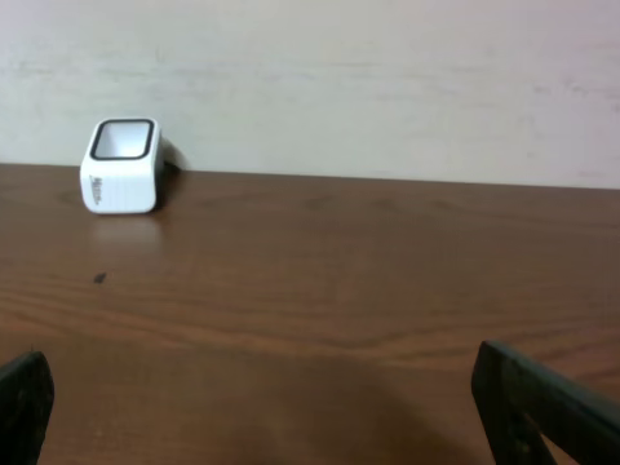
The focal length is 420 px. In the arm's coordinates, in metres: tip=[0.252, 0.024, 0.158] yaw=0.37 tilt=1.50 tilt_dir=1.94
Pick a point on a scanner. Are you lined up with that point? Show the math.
Scanner: at (120, 175)
Going straight down, the gripper lands: below the picture
Gap right in the picture ≈ -0.158 m
Gap up in the picture ≈ 0.389 m
Picture right, in the arm's axes = (cos(yaw), sin(yaw)) = (cos(0.37), sin(0.37)) = (0.932, 0.362)
Picture up, in the arm's axes = (-sin(yaw), cos(yaw)) = (-0.362, 0.932)
Move = gap right × picture right + gap up × picture up = -0.158 × (0.932, 0.362) + 0.389 × (-0.362, 0.932) = (-0.288, 0.305) m
Goal = tip + move = (0.252, 0.024) + (-0.288, 0.305) = (-0.036, 0.329) m
Distance to move = √((-0.288)² + 0.305²) = 0.419 m
Lined up (within 0.02 m)? 0.419 ≥ 0.02, so no
